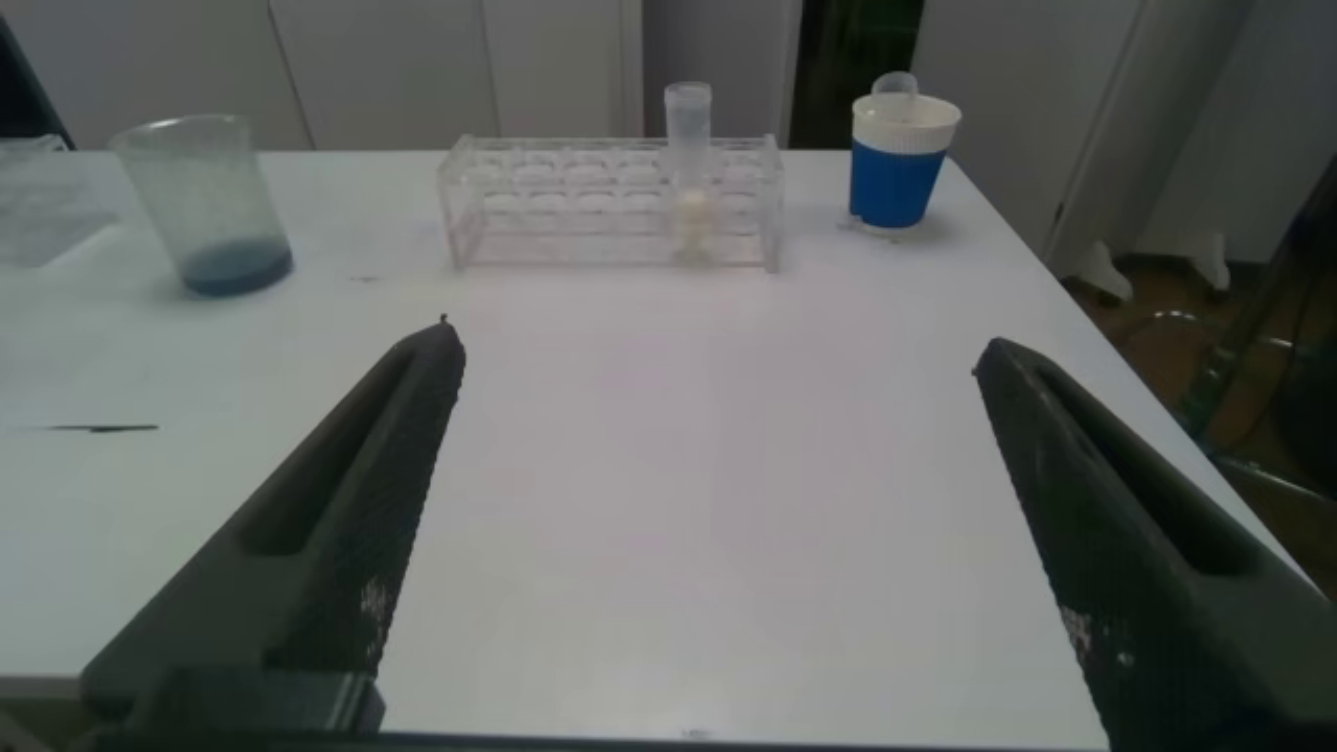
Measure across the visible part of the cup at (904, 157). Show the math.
Real size ≈ 6.8 cm
Edges: (852, 138), (938, 170)
Apparent size = √((938 − 852)² + (170 − 138)²) = 92 px
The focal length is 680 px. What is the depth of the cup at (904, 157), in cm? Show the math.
Distance = focal length × real size / apparent size = 680 × 6.8 / 92 = 50.3 cm
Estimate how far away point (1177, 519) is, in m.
0.083
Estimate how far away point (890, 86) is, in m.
0.500
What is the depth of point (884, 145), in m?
0.491
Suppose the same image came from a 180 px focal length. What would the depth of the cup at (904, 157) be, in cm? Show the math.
Distance = focal length × real size / apparent size = 180 × 6.8 / 92 = 13.3 cm
